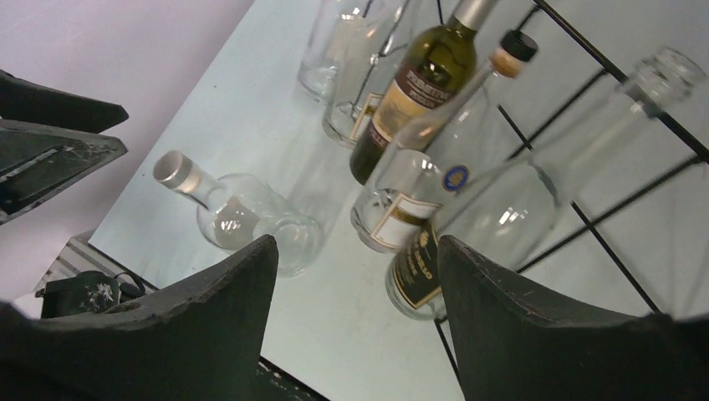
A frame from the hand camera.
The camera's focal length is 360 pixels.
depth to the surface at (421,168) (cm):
33.5
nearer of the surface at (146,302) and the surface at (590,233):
surface at (146,302)
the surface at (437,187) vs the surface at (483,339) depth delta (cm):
23.7
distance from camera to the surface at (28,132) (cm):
21.9
